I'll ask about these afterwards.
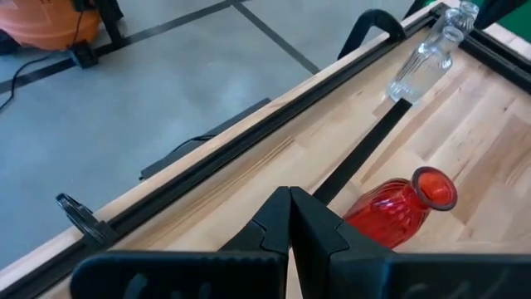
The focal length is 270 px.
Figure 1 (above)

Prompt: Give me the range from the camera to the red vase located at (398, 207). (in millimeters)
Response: roughly 229 mm

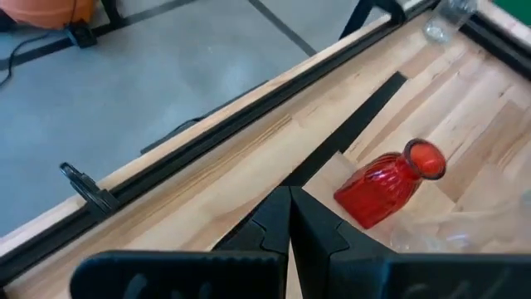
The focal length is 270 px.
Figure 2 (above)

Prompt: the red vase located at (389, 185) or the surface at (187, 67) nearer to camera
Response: the red vase located at (389, 185)

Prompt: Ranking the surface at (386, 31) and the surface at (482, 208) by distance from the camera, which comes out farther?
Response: the surface at (386, 31)

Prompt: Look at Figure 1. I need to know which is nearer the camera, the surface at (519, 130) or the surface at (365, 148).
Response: the surface at (365, 148)

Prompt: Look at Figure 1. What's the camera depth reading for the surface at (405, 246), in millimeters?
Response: roughly 339 mm

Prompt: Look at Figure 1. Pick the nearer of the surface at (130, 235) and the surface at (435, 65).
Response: the surface at (130, 235)

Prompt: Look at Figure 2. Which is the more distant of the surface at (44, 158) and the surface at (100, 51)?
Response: the surface at (100, 51)

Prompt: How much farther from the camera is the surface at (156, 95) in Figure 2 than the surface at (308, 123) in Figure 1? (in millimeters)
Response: 967 mm

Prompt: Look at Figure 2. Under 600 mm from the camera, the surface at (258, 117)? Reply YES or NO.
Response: YES

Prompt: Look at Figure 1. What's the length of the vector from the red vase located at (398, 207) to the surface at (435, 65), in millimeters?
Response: roughly 286 mm

